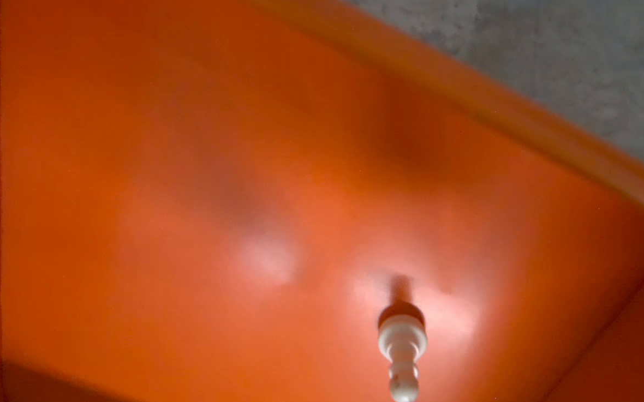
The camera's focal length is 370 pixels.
farther from camera: the surface at x=41, y=257 than the surface at x=491, y=288?
A: Yes
B: No
=> A
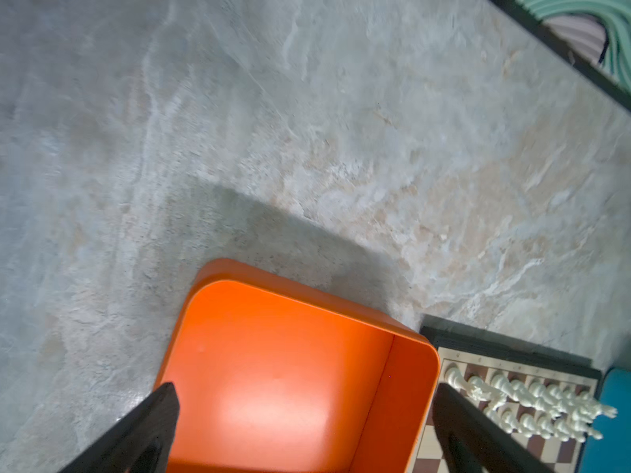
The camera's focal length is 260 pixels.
farther from camera: the surface at x=489, y=262 than the surface at x=148, y=187?
A: No
B: Yes
=> B
